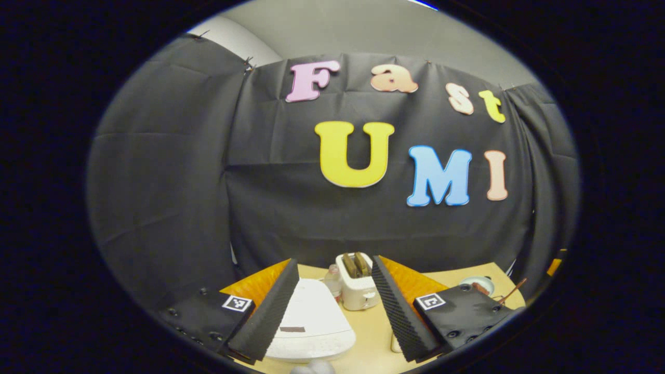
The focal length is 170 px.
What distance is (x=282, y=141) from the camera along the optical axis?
2.666 ft

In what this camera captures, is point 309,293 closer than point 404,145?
Yes

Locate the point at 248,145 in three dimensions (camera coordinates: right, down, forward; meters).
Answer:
(-0.486, -0.286, 0.829)

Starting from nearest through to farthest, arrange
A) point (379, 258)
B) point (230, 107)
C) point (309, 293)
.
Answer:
1. point (379, 258)
2. point (309, 293)
3. point (230, 107)

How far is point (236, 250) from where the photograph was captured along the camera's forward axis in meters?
0.89

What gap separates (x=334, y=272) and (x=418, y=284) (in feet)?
1.54

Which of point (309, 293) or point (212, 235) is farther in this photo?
point (212, 235)

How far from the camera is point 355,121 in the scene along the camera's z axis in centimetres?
75.8

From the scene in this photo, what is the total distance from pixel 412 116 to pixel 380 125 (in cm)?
19.4

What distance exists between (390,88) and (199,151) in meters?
1.09

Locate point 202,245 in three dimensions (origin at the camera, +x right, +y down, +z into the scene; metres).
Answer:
(-0.676, 0.328, 0.612)

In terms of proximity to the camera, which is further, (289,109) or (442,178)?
(289,109)

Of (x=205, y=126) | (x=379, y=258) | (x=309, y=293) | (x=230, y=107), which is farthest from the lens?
(x=230, y=107)

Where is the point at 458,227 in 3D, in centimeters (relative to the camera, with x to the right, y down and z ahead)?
(68.8, 23.5, 69.8)

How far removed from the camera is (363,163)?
778 mm

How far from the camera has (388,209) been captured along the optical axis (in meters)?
0.77

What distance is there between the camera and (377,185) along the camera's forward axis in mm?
765

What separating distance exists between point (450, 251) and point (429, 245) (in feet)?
0.54

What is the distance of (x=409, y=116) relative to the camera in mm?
707

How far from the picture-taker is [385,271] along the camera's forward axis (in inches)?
4.44

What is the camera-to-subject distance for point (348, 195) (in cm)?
78.6

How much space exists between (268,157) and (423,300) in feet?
2.96

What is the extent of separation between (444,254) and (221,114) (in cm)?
160.7
